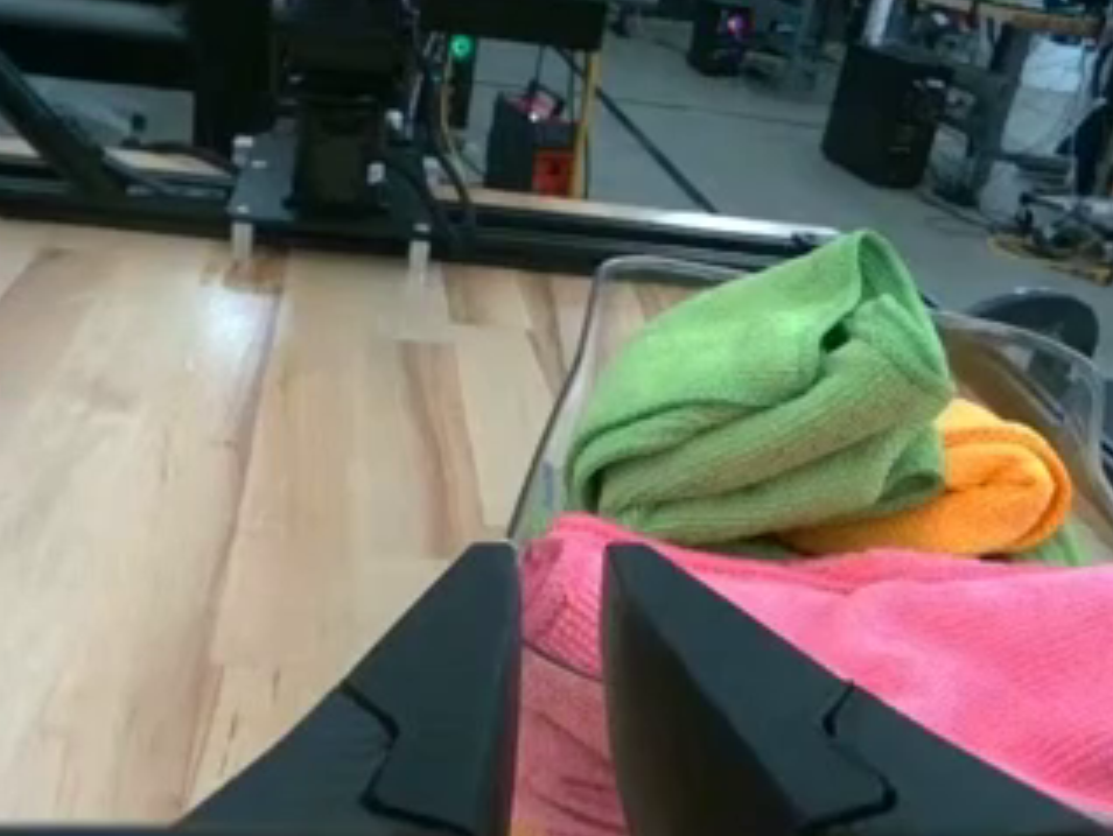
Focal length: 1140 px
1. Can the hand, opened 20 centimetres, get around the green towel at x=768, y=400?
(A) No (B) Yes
B
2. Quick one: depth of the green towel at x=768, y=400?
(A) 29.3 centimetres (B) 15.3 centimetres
A
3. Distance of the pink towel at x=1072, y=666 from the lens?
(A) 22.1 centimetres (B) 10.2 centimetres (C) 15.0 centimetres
A
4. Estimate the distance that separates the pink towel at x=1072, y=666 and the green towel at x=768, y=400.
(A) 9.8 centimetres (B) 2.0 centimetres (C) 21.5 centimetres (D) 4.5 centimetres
A
